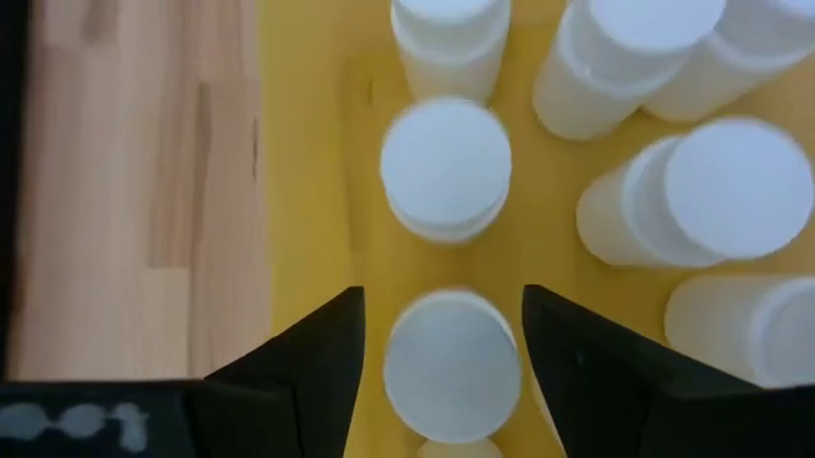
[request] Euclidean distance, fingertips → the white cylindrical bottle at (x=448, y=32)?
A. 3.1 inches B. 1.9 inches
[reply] A
